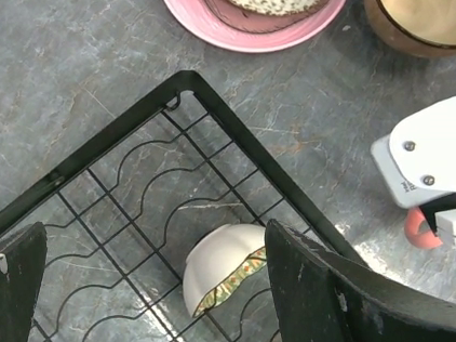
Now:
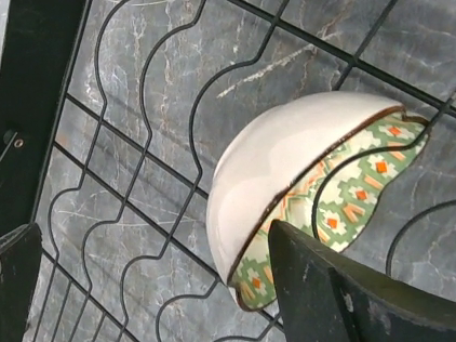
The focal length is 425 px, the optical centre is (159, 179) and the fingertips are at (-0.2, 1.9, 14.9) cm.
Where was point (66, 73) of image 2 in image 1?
[94, 158]
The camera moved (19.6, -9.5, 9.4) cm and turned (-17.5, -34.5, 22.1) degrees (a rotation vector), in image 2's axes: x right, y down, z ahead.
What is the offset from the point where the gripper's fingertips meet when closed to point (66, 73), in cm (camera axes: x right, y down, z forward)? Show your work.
In image 1: (94, 158)
Lens distortion: small
Corrected for the turn = (94, 158) rotated by (17.5, 34.5, -22.1) degrees = (331, -12)
Disparity in x = 331 − 66 = 265 px
Pixels from centre = 331 − 159 = 172 px
Depth = (focal length × move right − pixels from centre × move ahead) ÷ disparity = (425 × 19.6 − 172 × 9.4) ÷ 265 = (8330 − 1616.8) ÷ 265 = 6713.2 ÷ 265 = 25.3 cm
Right of the camera = (x − centre x) × depth ÷ focal length = (66 − 159) × 25.3 ÷ 425 = -5.5 cm
Down from the camera = (y − centre y) × depth ÷ focal length = (73 − 179) × 25.3 ÷ 425 = -6.3 cm
Offset = (right, down, depth) − fingertips = (-5.5, -6.3, 25.3) − (-0.2, 1.9, 14.9) = (-5.3, -8.2, 10.4) cm
Would closing now pinch that exact spot? no
